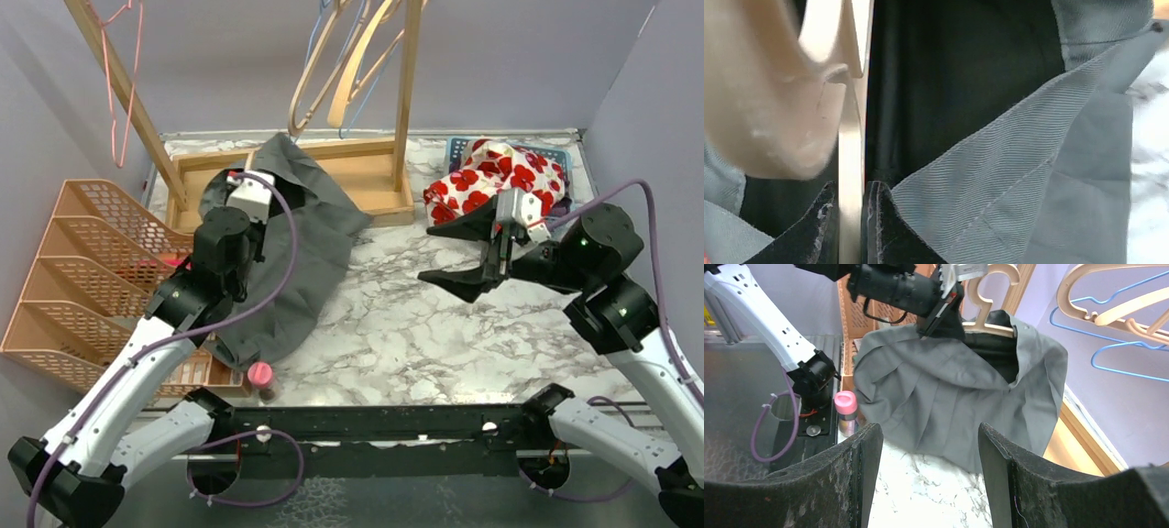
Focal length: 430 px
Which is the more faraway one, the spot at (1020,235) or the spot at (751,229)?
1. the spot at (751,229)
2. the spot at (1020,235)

2. the spot at (1020,235)

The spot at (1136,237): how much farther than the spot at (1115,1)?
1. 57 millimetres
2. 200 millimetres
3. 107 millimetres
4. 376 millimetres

2. 200 millimetres

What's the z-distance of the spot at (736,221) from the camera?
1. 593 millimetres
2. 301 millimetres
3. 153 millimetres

3. 153 millimetres

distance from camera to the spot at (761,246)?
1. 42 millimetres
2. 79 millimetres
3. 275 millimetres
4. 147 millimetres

4. 147 millimetres

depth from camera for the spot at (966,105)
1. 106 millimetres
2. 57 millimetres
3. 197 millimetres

3. 197 millimetres

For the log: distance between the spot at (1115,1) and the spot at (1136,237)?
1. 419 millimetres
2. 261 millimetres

2. 261 millimetres

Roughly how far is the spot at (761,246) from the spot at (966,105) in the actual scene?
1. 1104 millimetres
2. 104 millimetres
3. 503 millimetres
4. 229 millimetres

2. 104 millimetres

